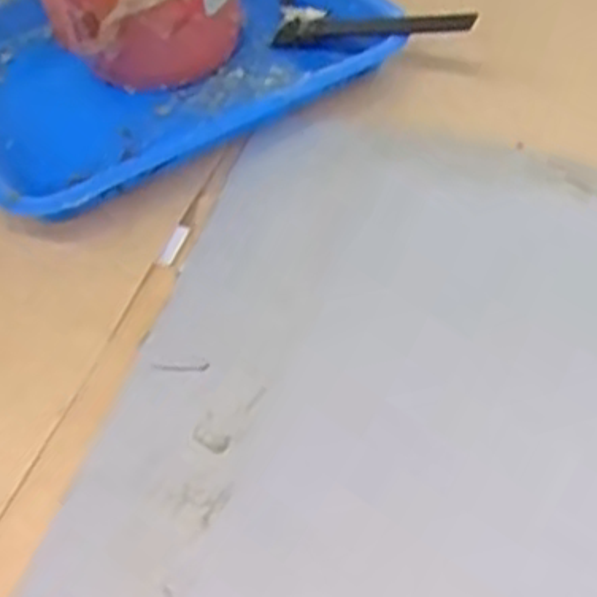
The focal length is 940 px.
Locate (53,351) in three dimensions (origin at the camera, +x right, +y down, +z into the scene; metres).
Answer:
(-0.125, 0.027, 0.485)

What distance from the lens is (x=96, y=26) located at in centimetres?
57.6

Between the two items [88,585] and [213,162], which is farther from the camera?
[213,162]

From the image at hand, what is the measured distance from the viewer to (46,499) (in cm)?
43.7

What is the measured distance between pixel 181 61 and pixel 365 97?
0.381 feet

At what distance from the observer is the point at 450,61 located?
0.62 metres

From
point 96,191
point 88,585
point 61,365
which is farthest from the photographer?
point 96,191

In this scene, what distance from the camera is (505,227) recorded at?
510mm

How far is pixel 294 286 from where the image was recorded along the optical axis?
0.51 meters

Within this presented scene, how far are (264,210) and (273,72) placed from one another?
122 millimetres

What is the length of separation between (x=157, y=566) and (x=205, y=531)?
26mm

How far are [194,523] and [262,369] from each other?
8.5 cm

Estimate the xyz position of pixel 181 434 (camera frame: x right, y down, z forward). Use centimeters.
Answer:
(-5.6, 6.5, 45.2)

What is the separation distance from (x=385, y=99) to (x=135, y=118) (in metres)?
0.16

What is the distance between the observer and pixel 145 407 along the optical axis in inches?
18.24

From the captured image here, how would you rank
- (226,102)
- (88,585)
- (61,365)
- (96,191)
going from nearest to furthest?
(88,585)
(61,365)
(96,191)
(226,102)

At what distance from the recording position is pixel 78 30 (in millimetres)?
569

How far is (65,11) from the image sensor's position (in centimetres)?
55.4

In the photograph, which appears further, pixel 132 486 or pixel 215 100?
pixel 215 100

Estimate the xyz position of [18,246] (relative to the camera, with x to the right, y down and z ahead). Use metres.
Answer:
(-0.154, -0.028, 0.526)

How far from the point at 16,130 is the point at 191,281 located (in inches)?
7.65

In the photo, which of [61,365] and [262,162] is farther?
[262,162]

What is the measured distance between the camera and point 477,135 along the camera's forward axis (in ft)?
1.84
